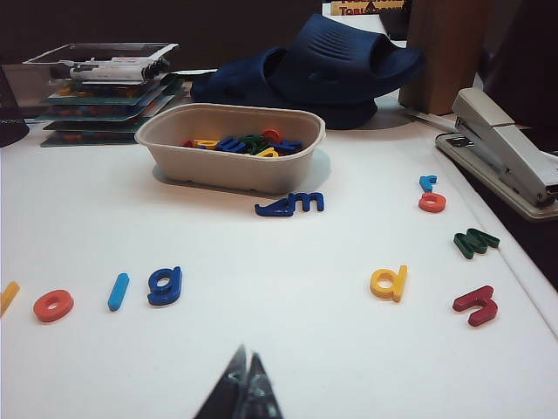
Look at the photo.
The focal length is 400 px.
- Forward distance along the tool axis, fingertips to the stapler?
[A] 30.2 cm
[B] 146.2 cm
[C] 13.8 cm
[D] 66.5 cm
- A
- Where is the stapler left-right relative to the gripper fingers, and how far?
[A] 19.9 cm to the left
[B] 19.9 cm to the right
- B
